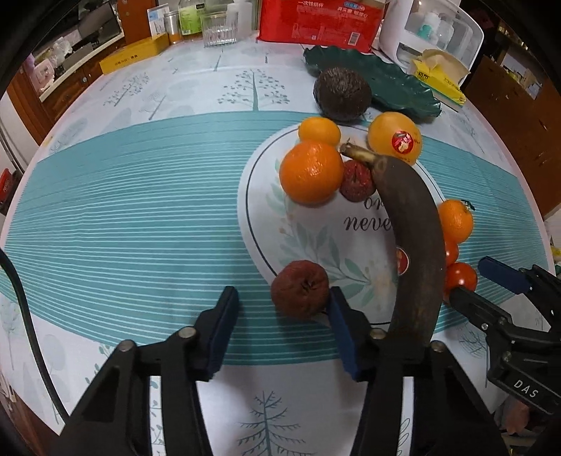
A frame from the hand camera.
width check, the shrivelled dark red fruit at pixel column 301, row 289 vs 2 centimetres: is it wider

Yes

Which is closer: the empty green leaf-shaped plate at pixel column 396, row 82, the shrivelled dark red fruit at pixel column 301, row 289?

The shrivelled dark red fruit

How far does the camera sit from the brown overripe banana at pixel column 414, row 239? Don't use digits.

Eleven centimetres

